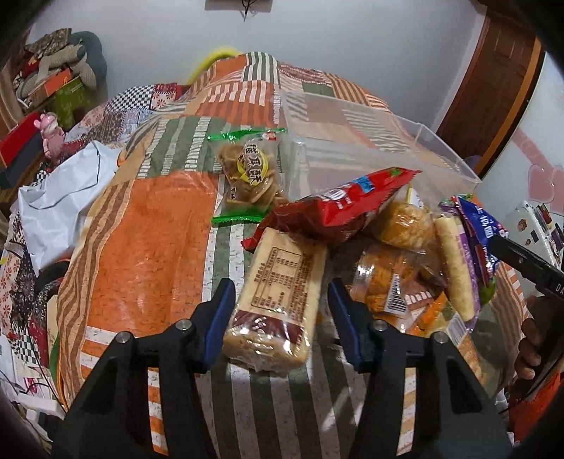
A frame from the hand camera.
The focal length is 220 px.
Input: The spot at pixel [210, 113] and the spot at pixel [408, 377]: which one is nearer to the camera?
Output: Measured from the camera, the closer of the spot at pixel [210, 113] and the spot at pixel [408, 377] is the spot at pixel [408, 377].
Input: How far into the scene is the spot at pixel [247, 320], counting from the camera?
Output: From the viewpoint of this photo, the spot at pixel [247, 320] is 0.083 m away.
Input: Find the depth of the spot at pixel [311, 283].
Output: The distance from the camera to the spot at pixel [311, 283] comes out to 0.100 m.
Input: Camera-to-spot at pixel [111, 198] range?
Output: Relative to the camera, the spot at pixel [111, 198] sits at a depth of 0.202 m.
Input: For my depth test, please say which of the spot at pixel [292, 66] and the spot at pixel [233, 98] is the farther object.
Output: Given the spot at pixel [292, 66] and the spot at pixel [233, 98], the farther one from the lens is the spot at pixel [292, 66].
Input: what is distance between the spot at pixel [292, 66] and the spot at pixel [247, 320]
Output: A straight line from the spot at pixel [292, 66] to the spot at pixel [247, 320] would be 0.802 m long.
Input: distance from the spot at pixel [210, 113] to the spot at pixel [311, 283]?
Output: The estimated distance from the spot at pixel [311, 283] to the spot at pixel [210, 113] is 0.420 m.
